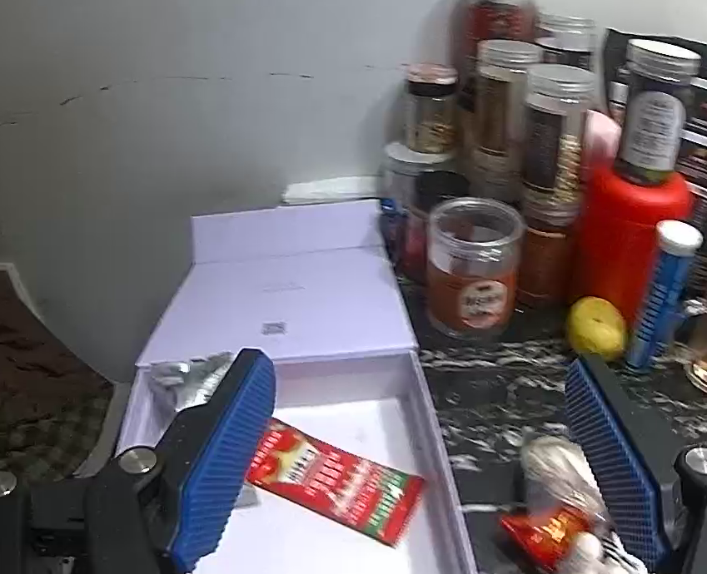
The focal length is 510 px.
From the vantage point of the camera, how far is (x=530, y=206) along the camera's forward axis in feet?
1.460

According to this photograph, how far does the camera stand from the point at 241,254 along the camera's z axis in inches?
23.20

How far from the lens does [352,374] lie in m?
0.401

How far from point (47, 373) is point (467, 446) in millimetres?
722

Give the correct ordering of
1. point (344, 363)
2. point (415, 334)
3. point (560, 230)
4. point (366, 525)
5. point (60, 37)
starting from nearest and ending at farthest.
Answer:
point (366, 525) < point (344, 363) < point (560, 230) < point (415, 334) < point (60, 37)

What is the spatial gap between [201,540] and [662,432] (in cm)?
8.3

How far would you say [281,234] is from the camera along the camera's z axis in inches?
23.20

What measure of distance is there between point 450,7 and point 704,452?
1.800 feet

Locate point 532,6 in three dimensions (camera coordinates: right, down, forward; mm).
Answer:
(186, -297, 460)

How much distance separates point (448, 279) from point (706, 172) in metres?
0.277

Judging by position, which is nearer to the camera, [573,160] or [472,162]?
[573,160]

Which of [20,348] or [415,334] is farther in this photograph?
[20,348]

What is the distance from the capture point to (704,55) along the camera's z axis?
36.4cm

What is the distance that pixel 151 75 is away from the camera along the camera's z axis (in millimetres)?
566

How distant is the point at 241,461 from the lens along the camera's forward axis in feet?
0.324

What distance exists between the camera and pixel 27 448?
0.660m

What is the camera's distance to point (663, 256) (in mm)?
346

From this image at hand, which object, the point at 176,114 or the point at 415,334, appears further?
the point at 176,114

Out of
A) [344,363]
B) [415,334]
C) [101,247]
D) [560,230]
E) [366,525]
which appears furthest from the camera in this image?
[101,247]

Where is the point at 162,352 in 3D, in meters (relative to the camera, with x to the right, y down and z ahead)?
(-0.158, 0.056, 0.401)

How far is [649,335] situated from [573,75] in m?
0.236

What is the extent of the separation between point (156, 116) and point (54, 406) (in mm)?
508

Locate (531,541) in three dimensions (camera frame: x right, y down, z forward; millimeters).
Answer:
(107, 167, 284)
